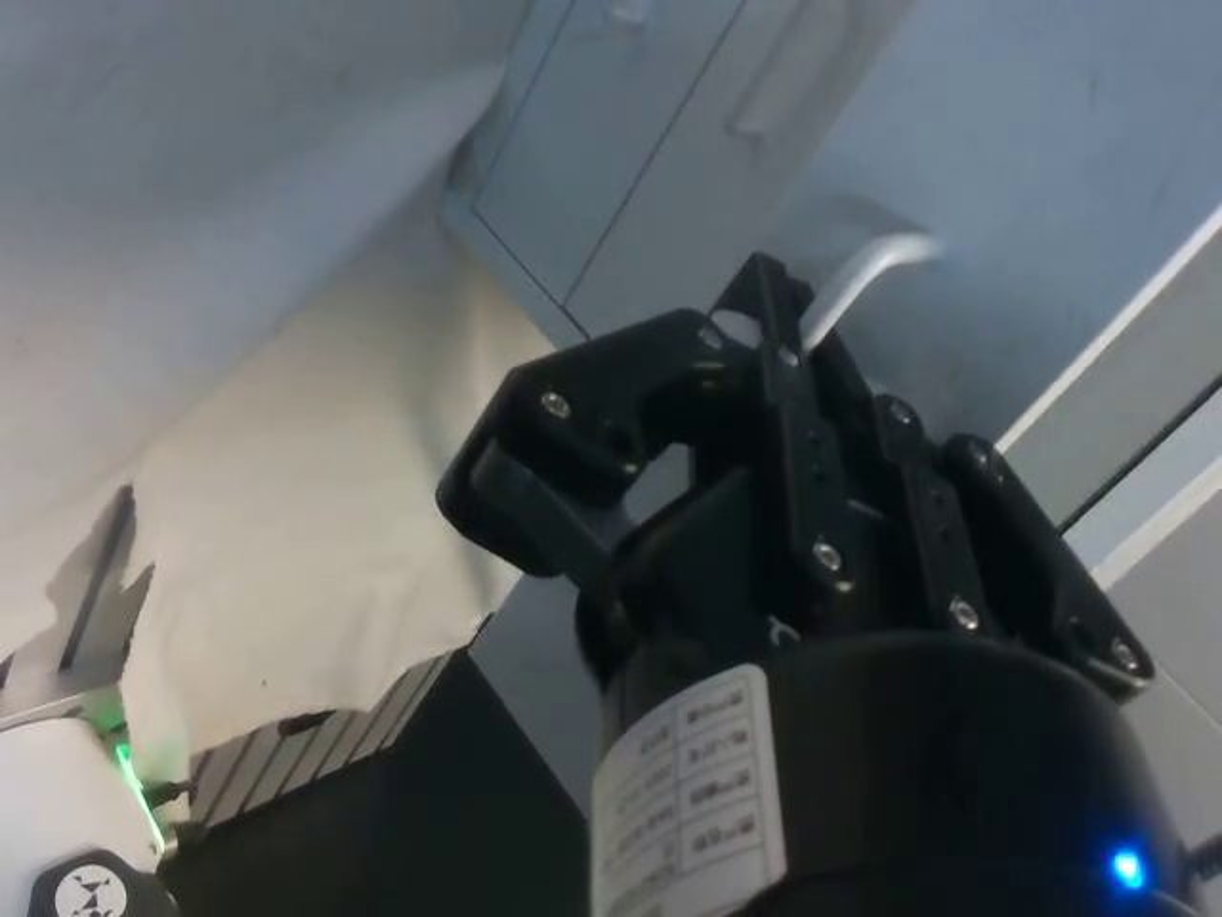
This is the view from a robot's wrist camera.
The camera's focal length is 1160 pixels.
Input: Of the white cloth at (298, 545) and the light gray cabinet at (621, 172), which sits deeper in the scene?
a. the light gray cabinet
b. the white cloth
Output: b.
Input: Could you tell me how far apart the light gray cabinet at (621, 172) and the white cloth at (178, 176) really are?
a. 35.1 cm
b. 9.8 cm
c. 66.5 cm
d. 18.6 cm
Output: d.
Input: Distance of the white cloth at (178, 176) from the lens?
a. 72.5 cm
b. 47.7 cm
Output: b.
